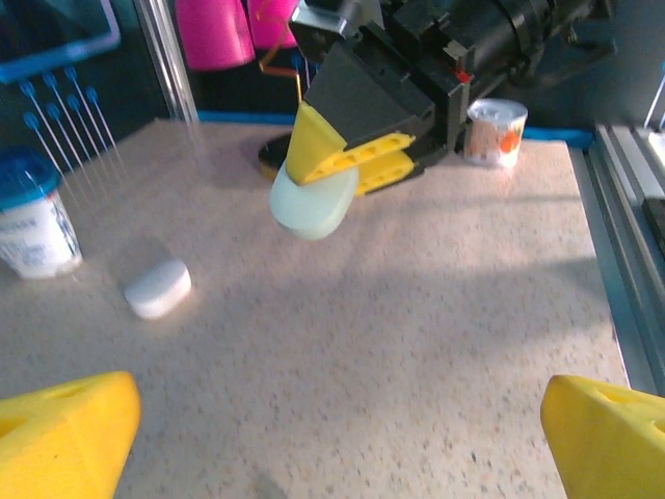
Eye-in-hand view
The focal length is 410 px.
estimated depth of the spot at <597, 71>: 56.0 cm
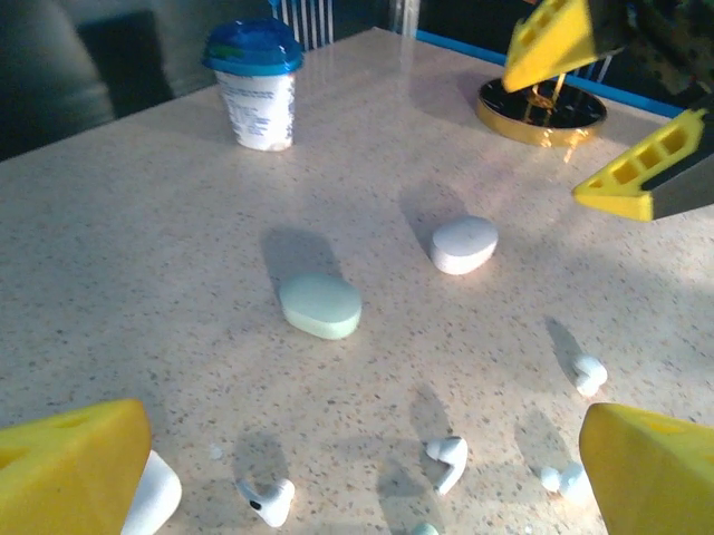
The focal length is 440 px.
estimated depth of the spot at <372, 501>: 23.3 cm
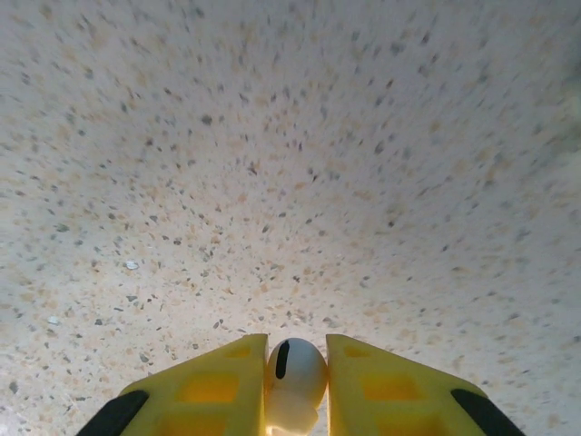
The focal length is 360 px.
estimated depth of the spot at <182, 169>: 13.1 cm
